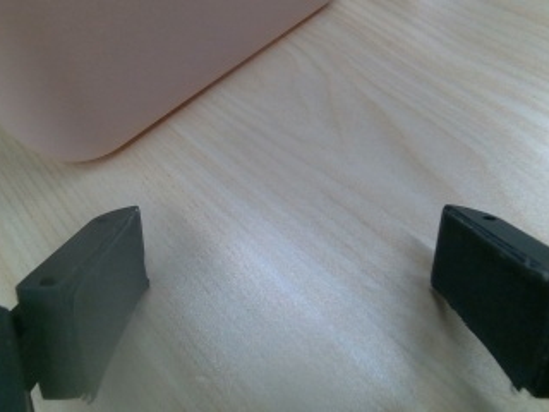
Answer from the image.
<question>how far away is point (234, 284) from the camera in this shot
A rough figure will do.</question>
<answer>Somewhere near 10 centimeters.</answer>
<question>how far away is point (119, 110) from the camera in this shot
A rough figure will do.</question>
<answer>Somewhere near 11 centimeters.</answer>
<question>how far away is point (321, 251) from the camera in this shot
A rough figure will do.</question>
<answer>Somewhere near 11 centimeters.</answer>
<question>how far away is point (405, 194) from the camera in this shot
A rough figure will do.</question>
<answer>Somewhere near 12 centimeters.</answer>
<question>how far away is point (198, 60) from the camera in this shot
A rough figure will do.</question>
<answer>Somewhere near 12 centimeters.</answer>
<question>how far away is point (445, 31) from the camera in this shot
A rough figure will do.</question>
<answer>Somewhere near 16 centimeters.</answer>
